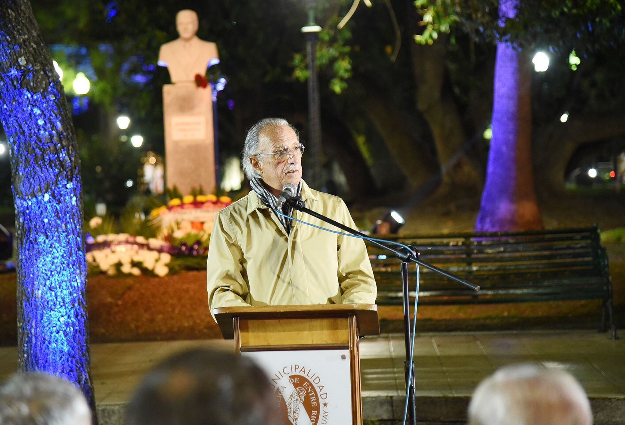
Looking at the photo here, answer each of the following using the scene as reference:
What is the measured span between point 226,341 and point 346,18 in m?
7.11

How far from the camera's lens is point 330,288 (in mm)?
4320

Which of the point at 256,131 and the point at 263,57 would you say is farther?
the point at 263,57

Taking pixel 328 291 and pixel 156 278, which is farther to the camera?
pixel 156 278

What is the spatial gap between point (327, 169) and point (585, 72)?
19.1 metres

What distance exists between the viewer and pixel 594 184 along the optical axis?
4547 centimetres

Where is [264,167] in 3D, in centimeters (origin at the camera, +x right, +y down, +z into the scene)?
(-27, -25, 442)

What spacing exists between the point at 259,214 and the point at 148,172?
42.7 m

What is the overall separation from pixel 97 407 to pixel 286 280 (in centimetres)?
276

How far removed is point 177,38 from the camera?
17.9 m

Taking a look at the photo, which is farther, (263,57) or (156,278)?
(263,57)

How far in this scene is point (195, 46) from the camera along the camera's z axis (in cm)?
1370

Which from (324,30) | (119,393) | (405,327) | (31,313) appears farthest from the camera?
(324,30)

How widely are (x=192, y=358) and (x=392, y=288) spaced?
720 cm

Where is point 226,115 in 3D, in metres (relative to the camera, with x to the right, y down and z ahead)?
(-2.96, -3.36, 27.21)

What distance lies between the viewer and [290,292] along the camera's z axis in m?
4.26

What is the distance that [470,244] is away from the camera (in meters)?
9.10

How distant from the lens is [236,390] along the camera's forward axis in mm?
1670

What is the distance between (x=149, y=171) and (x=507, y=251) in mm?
38980

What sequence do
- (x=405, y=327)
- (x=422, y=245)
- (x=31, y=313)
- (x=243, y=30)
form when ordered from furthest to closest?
(x=243, y=30), (x=422, y=245), (x=31, y=313), (x=405, y=327)

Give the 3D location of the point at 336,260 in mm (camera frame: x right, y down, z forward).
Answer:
(135, 269, 4413)

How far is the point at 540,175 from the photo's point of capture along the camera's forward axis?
64.1ft

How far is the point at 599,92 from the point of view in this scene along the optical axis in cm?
1941
